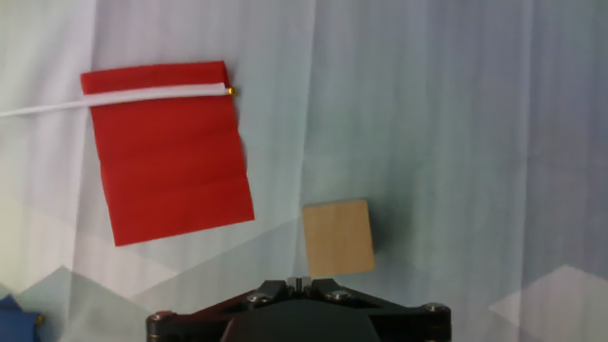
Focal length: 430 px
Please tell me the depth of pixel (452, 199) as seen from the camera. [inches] I'd estimate 17.8 inches.
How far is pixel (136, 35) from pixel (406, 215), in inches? Approximately 13.7 inches.
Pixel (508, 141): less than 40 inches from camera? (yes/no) yes
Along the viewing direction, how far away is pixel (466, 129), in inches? 17.9 inches or so.
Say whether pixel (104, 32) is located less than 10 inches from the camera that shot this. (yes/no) no
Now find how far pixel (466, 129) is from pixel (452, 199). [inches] Just about 2.9 inches.
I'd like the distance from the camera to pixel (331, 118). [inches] 18.3 inches.
